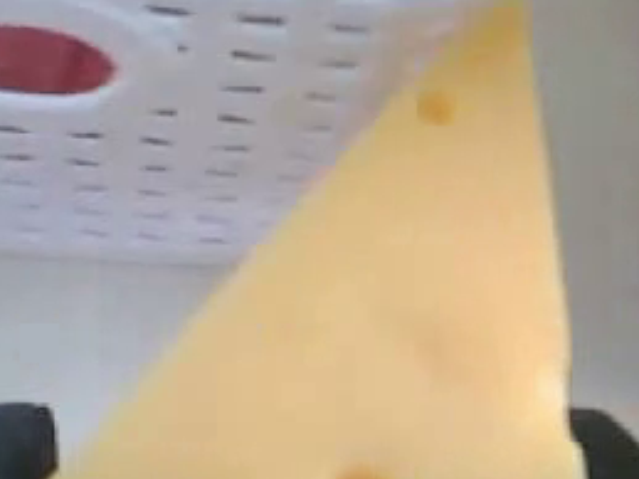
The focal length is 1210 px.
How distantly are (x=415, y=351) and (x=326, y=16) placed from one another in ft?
0.10

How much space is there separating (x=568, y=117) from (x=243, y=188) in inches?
3.02

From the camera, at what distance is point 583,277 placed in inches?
7.64

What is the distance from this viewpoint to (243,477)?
0.10 metres

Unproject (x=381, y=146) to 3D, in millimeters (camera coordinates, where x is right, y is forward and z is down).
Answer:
(6, 116, -9)

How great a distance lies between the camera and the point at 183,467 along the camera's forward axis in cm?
10.0

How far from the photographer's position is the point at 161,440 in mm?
101

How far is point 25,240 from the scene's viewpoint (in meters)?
0.17

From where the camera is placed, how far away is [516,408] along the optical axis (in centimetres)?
10.3

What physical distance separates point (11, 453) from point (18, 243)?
0.07 meters

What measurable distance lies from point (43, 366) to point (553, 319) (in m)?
0.09

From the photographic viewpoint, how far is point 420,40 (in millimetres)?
116

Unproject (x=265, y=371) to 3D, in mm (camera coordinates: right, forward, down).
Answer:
(-5, 104, 11)

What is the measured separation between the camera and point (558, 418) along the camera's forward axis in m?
0.10

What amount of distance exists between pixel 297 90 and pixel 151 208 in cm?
3.9

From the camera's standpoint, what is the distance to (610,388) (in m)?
0.19

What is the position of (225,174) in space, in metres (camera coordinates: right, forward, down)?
(-0.011, 0.147, -0.008)
